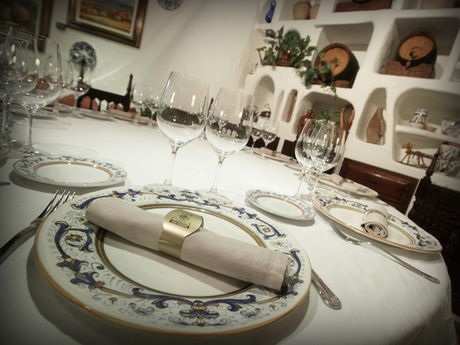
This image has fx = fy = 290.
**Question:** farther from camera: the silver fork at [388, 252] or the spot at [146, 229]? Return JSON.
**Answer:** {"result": "silver fork at [388, 252]"}

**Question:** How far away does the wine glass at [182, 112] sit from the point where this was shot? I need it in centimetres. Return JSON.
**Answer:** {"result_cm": 52}

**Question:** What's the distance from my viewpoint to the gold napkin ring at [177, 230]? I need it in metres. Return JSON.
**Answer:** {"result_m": 0.32}

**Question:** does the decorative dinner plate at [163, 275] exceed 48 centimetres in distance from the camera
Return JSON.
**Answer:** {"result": false}

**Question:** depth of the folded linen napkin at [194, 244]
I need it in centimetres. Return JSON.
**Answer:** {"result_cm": 31}

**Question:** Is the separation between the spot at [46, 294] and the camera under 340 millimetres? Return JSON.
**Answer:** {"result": true}

